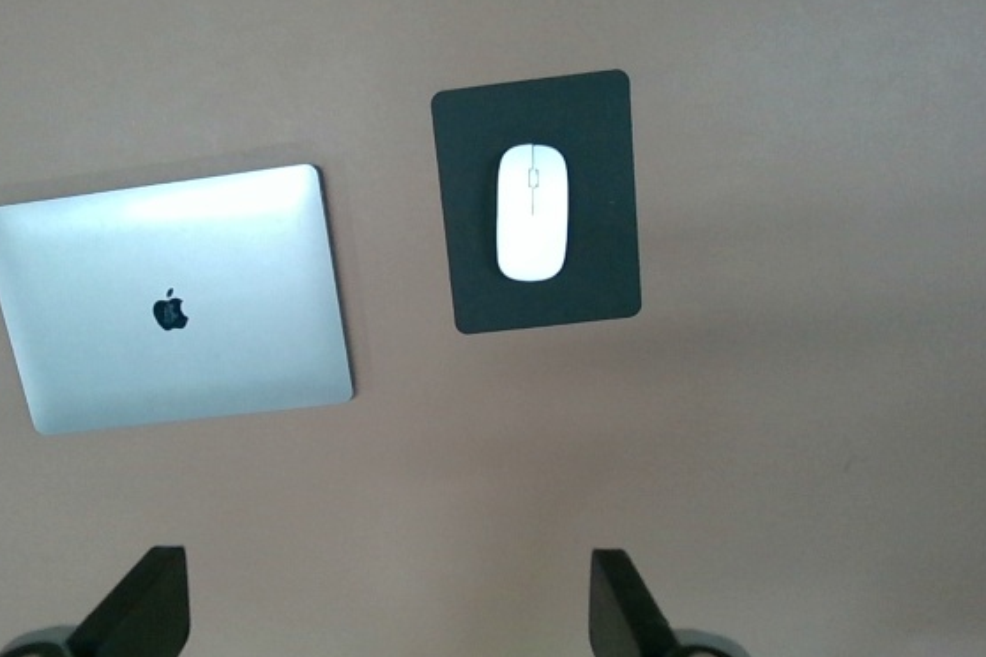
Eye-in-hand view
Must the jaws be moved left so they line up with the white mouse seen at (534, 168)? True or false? False
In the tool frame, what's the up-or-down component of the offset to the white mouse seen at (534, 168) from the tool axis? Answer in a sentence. Moving 15.5 centimetres up aligns it.
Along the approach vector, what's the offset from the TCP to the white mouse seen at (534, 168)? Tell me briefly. 40.7 centimetres from the fingertips.
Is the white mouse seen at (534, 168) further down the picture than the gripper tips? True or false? False.
